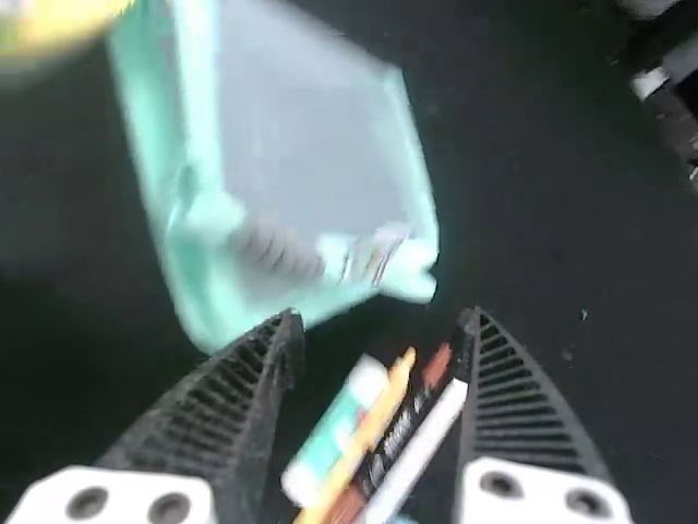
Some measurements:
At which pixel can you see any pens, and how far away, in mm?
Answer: <375, 436>, 286 mm
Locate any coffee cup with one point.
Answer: Coffee cup not visible
